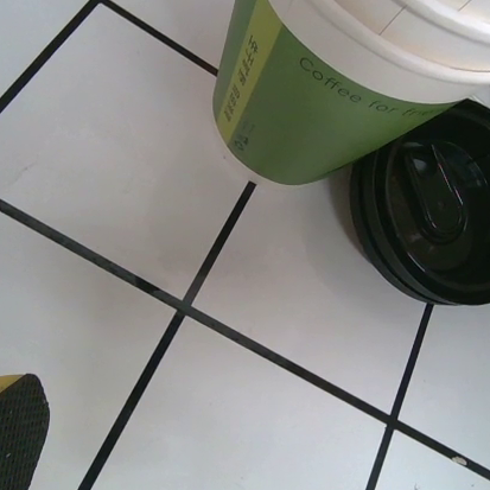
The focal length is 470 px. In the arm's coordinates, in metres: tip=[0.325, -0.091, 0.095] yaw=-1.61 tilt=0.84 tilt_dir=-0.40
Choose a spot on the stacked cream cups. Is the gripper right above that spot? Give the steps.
Stacked cream cups: pixel (399, 36)
Spot straight below the gripper: (186, 389)
Error right in the picture ≈ 0.018 m
Error up in the picture ≈ 0.072 m
Picture right, in the arm's axes = (cos(yaw), sin(yaw)) = (cos(-1.61), sin(-1.61)) = (-0.039, -0.999)
Picture up, in the arm's axes = (-sin(yaw), cos(yaw)) = (0.999, -0.039)
Move = error right × picture right + error up × picture up = 0.018 × (-0.039, -0.999) + 0.072 × (0.999, -0.039) = (0.071, -0.021) m
New position = tip + move = (0.325, -0.091) + (0.071, -0.021) = (0.396, -0.112) m
Length of the move = √(0.071² + (-0.021)²) = 0.074 m
Lined up (within 0.02 m)? 0.074 ≥ 0.02, so no
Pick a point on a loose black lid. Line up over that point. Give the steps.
Loose black lid: pixel (450, 198)
Spot straight below the gripper: (186, 389)
Error right in the picture ≈ 0.112 m
Error up in the picture ≈ 0.081 m
Picture right, in the arm's axes = (cos(yaw), sin(yaw)) = (cos(-1.61), sin(-1.61)) = (-0.039, -0.999)
Picture up, in the arm's axes = (-sin(yaw), cos(yaw)) = (0.999, -0.039)
Move = error right × picture right + error up × picture up = 0.112 × (-0.039, -0.999) + 0.081 × (0.999, -0.039) = (0.077, -0.115) m
New position = tip + move = (0.325, -0.091) + (0.077, -0.115) = (0.402, -0.206) m
Length of the move = √(0.077² + (-0.115)²) = 0.138 m
Lined up before moving (within 0.02 m)? 0.138 ≥ 0.02, so no
